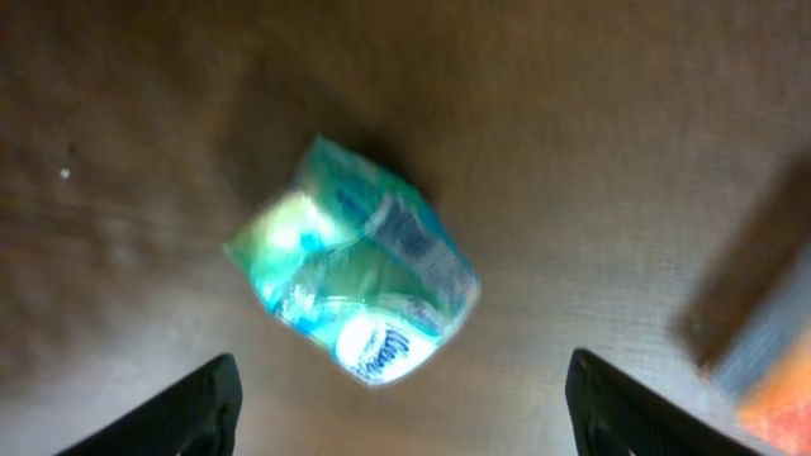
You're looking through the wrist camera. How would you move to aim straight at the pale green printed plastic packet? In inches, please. left: 0.6 and up: 0.7
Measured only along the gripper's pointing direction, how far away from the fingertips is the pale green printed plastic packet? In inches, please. 0.9
